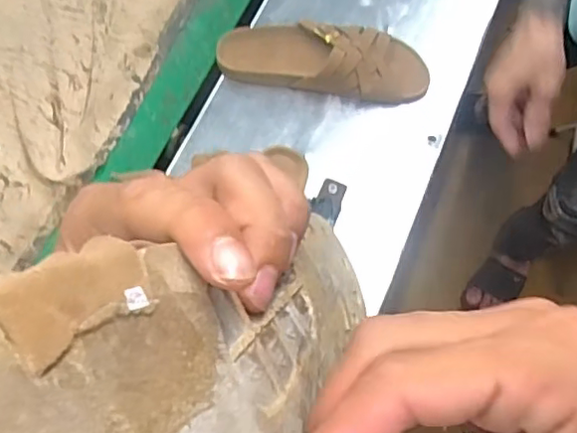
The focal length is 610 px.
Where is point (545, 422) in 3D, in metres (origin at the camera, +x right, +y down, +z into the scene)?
(0.065, 0.052, 0.152)

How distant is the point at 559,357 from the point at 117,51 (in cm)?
75.4

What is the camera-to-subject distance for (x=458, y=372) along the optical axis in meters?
0.157

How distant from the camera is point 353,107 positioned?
777 mm

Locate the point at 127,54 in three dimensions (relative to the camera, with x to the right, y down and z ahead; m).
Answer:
(-0.212, -0.214, 0.798)

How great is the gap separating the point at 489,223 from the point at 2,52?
44.23 inches

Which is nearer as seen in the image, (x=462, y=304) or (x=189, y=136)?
(x=189, y=136)

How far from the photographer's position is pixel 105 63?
791 mm

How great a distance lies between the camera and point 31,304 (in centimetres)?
11.5

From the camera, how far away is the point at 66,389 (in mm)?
114

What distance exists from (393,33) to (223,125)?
272mm

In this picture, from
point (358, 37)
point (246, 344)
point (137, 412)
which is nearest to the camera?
point (137, 412)

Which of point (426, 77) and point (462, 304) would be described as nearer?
point (426, 77)

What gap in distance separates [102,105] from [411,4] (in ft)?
1.468

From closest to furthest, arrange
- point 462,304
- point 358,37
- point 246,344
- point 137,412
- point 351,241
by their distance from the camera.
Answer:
point 137,412 → point 246,344 → point 351,241 → point 358,37 → point 462,304

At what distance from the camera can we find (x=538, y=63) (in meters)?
0.653

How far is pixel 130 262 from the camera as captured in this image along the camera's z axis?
14.9 cm

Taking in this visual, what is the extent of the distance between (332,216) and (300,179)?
0.059m

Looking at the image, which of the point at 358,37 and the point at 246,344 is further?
the point at 358,37

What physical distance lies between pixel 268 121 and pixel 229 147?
61 millimetres

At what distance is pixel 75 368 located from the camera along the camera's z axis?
117 mm

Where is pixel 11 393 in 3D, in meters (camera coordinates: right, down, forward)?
(-0.047, 0.030, 0.102)

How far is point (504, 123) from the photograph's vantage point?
0.702 m
